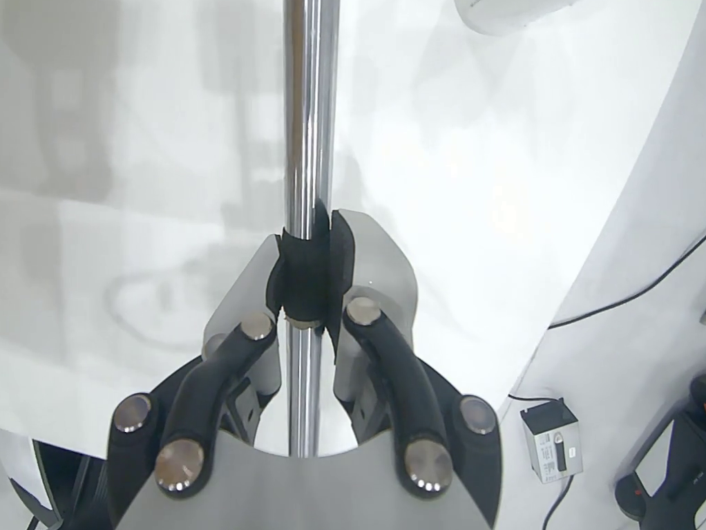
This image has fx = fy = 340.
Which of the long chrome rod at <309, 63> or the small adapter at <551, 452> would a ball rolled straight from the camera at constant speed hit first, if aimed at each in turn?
The long chrome rod
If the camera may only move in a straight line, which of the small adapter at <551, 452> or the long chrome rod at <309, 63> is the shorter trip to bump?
The long chrome rod
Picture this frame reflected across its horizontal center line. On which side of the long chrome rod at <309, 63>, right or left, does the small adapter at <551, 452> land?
Right
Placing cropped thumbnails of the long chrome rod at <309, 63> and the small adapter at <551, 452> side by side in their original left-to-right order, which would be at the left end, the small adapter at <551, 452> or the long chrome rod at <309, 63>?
The long chrome rod
